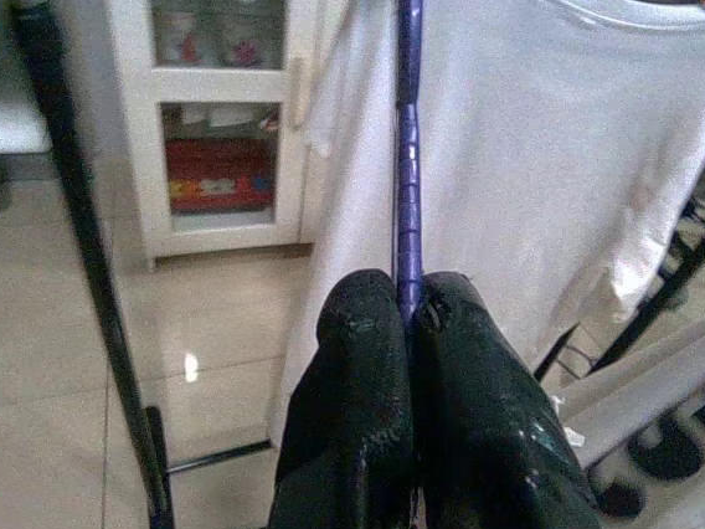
Depth order question: does the point at [273, 167] come after the point at [643, 154] going away from the camera?
yep
What's the length of the vector from the point at [197, 122] to the point at [448, 234], in cm?
67.1 cm
Range to the point at [607, 302], in cm?
54.5 cm
